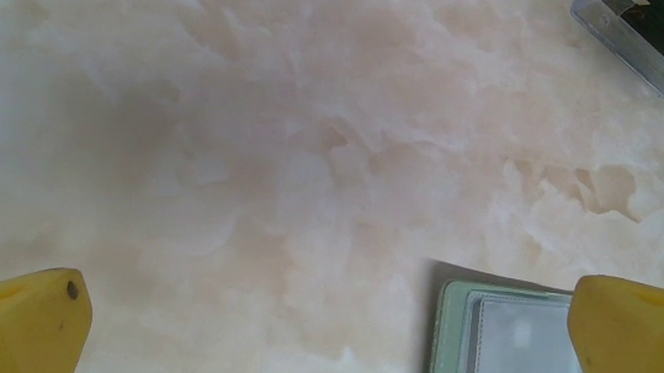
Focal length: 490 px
| remaining TCP advance to the black VIP card at column 652, row 5 | 6.8 inches |
| gripper aim correction toward the black VIP card at column 652, row 5 | 6.4 inches right / 0.7 inches up |
